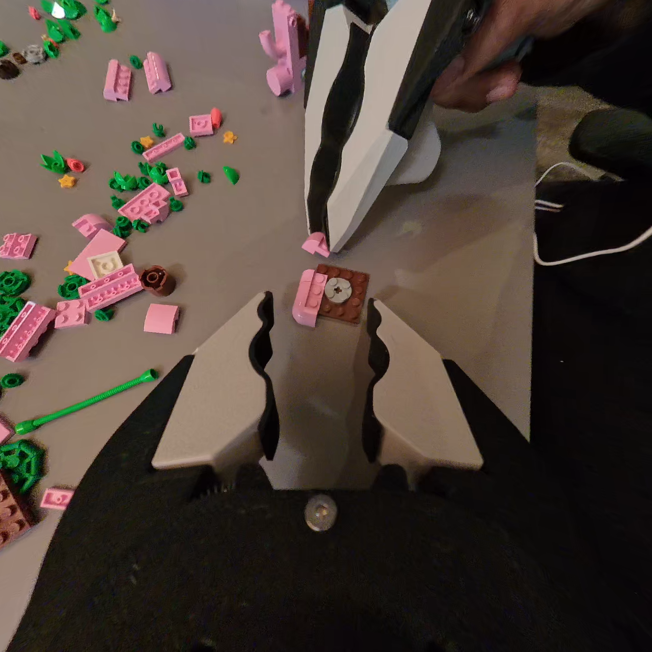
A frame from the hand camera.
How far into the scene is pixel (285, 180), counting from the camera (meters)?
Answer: 0.194 meters
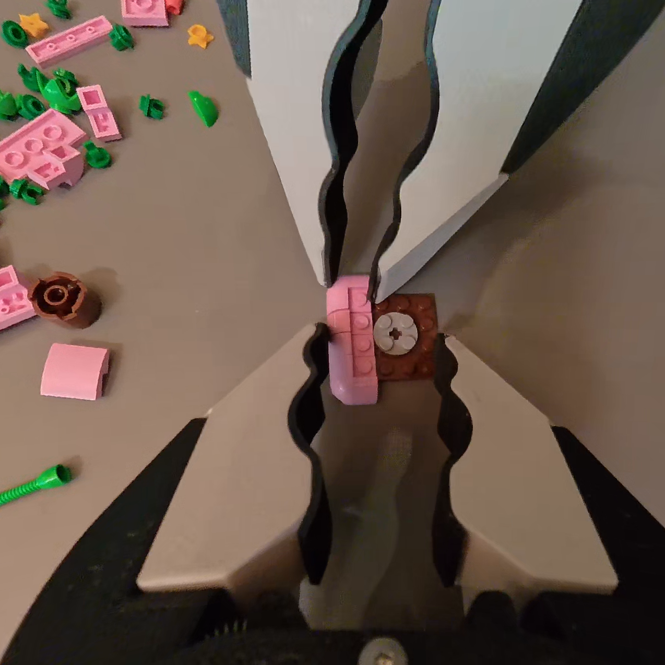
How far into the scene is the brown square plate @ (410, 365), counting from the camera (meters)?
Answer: 0.147 meters
